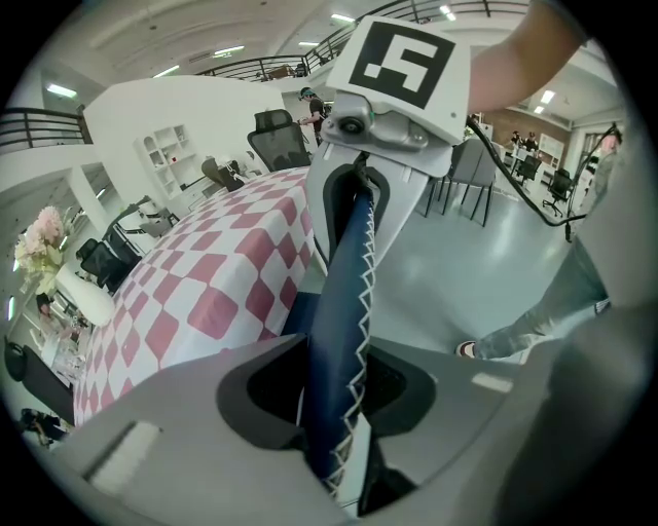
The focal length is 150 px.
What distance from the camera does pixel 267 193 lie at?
44.1cm

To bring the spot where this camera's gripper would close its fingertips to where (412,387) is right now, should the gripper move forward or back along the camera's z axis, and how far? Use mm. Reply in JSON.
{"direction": "back", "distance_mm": 67}

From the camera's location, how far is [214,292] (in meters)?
0.200

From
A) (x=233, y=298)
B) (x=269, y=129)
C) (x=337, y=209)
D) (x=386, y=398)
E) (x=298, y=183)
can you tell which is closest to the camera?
(x=386, y=398)

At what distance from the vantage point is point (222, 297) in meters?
0.206

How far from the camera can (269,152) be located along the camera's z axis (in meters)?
1.104

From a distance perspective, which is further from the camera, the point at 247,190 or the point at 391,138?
the point at 247,190

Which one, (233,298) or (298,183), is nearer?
(233,298)

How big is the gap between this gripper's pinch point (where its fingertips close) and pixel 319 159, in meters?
0.144

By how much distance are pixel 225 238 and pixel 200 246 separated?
0.079 m

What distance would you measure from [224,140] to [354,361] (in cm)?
368.9

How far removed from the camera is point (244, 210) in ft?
1.280

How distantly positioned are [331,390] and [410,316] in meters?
0.972

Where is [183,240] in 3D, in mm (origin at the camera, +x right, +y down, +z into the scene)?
(-411, -58, 360)

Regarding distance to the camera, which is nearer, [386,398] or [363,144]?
[386,398]

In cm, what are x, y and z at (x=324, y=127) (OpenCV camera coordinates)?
(0.1, -10.8, 10.3)

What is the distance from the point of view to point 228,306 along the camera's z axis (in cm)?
21.5

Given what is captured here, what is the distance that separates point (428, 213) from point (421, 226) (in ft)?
0.705

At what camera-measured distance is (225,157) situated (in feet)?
1.665

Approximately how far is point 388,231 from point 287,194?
355 millimetres

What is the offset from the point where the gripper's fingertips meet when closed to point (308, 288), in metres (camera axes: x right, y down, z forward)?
(-0.116, 0.148, 0.998)

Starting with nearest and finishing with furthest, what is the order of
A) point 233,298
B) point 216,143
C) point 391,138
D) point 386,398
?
point 386,398, point 391,138, point 233,298, point 216,143

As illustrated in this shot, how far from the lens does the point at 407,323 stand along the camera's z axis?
0.813 meters

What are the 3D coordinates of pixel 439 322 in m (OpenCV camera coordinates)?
(0.691, 0.369, 0.761)

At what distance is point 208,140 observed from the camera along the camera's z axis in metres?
2.019

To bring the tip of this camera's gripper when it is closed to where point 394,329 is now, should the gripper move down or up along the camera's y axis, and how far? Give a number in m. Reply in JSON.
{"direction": "down", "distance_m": 0.348}

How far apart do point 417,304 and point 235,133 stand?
3824 millimetres
